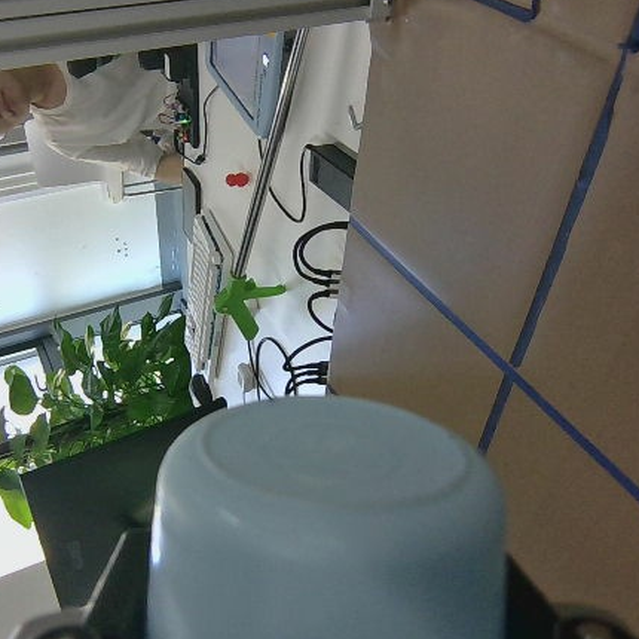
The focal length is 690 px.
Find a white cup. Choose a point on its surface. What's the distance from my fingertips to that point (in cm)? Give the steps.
Where the fingertips would meet: at (305, 565), depth ≈ 16.0 cm
White cup: at (329, 529), depth ≈ 9.5 cm
Ahead = object depth - fingertip depth = 9.5 - 16.0 = -6.5 cm
Right of the fingertips ≈ -0.1 cm
Down from the fingertips ≈ -2.9 cm
Total distance = √(ahead² + right² + down²) = √((-6.5)² + (-0.1)² + (-2.9)²) = 7.1 cm
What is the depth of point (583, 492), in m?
0.50
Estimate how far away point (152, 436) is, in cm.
101.0
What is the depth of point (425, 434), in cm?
12.3
